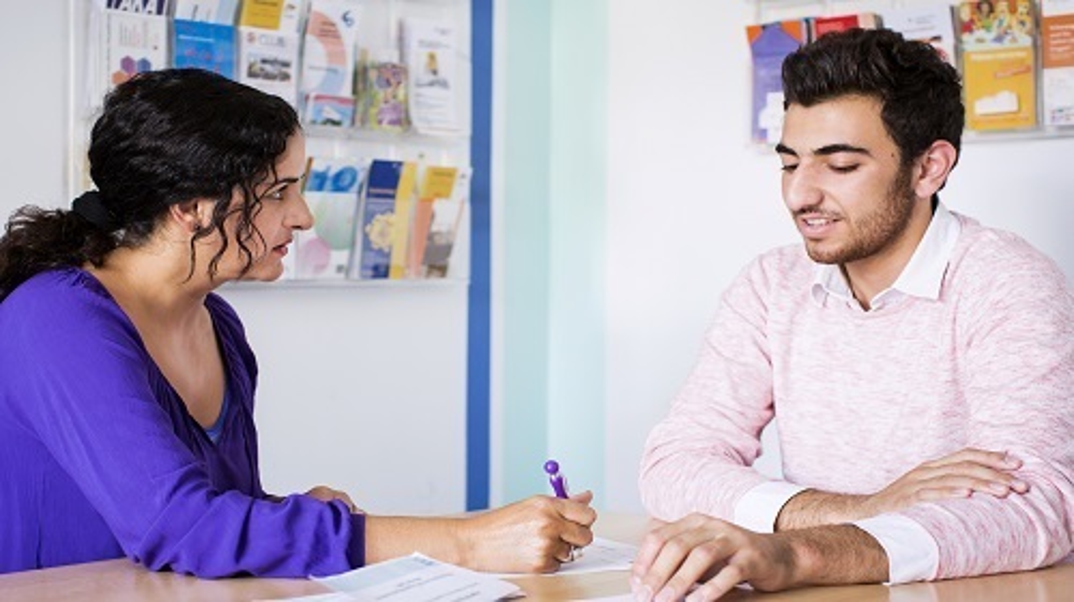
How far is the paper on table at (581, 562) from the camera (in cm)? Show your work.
Edge pixels: (493, 574), (632, 563)
Real size ≈ 17.6 cm
Size in pixels = √((632 − 493)² + (574 − 563)²) = 139 px
Focal length ≈ 1480 px
Depth = focal length × real size / size in pixels = 1480 × 17.6 / 139 = 187.4 cm
